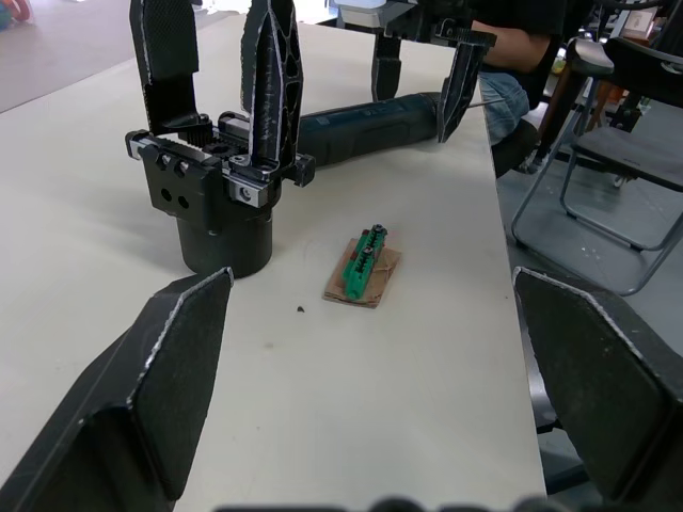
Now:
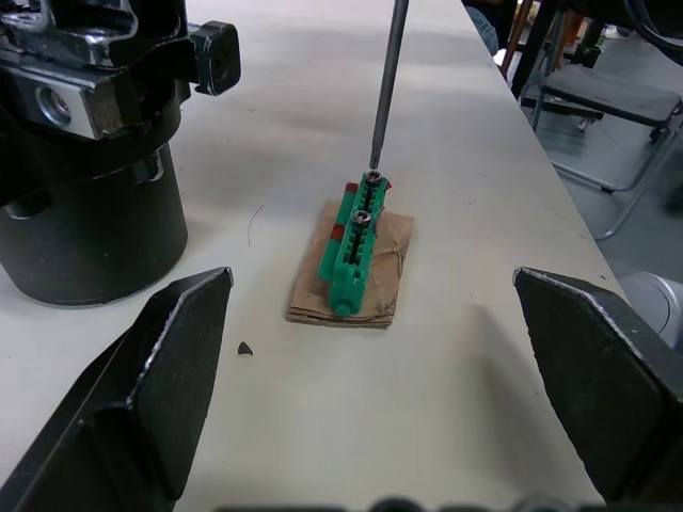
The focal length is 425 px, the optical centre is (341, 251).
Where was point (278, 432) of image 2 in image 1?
[313, 346]
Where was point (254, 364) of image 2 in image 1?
[304, 319]
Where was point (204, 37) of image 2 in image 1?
[301, 164]
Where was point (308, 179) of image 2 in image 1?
[343, 223]
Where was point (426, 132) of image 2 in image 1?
[423, 198]
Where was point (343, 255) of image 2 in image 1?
[355, 268]
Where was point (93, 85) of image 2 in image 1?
[262, 188]
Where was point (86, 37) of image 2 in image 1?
[262, 171]
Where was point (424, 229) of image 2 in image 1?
[407, 260]
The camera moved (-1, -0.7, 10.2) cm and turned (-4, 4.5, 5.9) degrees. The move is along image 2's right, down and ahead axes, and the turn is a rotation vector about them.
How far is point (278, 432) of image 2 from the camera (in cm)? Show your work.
Match in image 1: (313, 346)
Lens distortion: small
Without the rotation = (313, 346) rotated by (4, -4.5, -5.9) degrees = (288, 320)
Shift in y = 320 - 432 = -112 px
Pixels from centre = 320 - 251 = 69 px
Depth = (focal length * move down - pixels from centre * move ahead) / shift = (425 * (-0.7) - 69 * 10.2) / (-112) = (-297.5 - 703.8) / (-112) = -1001.3 / (-112) = 8.9 cm
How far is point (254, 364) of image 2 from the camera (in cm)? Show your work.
Match in image 1: (304, 319)
Lens distortion: small
Without the rotation = (304, 319) rotated by (4, -4.5, -5.9) degrees = (276, 295)
Shift in y = 295 - 364 = -69 px
Pixels from centre = 295 - 251 = 44 px
Depth = (focal length * move down - pixels from centre * move ahead) / shift = (425 * (-0.7) - 44 * 10.2) / (-69) = (-297.5 - 448.8) / (-69) = -746.3 / (-69) = 10.8 cm
